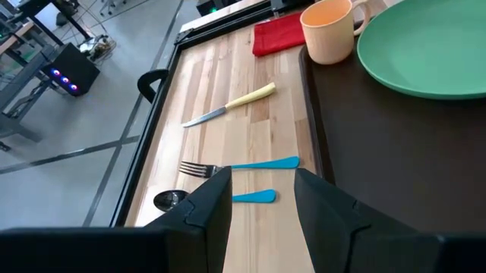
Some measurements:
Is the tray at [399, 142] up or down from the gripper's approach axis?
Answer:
Down
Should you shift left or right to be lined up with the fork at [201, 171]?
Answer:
Left
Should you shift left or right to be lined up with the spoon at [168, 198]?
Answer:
Left
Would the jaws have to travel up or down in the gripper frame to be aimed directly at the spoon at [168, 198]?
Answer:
Down
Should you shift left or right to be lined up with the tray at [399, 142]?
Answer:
Right
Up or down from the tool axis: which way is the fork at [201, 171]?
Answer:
Down
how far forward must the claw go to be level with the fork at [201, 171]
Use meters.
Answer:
0.286 m
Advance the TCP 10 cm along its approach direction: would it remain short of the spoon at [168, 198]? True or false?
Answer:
True
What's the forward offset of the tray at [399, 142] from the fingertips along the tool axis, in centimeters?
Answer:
20.6 cm
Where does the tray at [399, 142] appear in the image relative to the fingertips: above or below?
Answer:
Above
